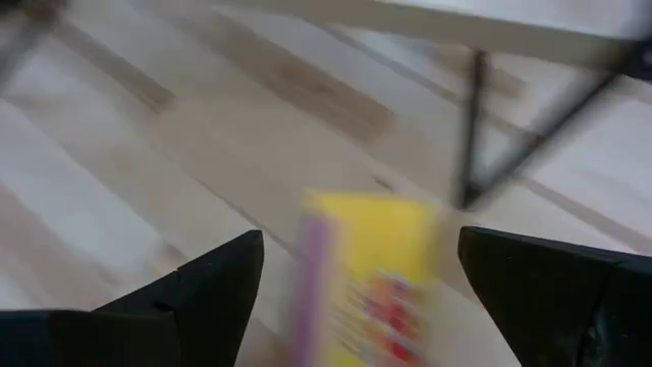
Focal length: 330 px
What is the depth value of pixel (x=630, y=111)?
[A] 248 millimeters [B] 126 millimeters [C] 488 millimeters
A

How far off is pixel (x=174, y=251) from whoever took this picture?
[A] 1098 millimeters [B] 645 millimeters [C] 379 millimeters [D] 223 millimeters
D

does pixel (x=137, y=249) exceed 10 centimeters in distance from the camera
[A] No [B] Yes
B

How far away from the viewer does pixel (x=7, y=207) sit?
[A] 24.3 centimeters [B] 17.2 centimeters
A

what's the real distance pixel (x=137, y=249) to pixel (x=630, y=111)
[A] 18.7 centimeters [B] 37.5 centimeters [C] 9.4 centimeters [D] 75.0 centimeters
B

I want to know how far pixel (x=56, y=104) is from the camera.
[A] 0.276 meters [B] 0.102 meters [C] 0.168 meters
A

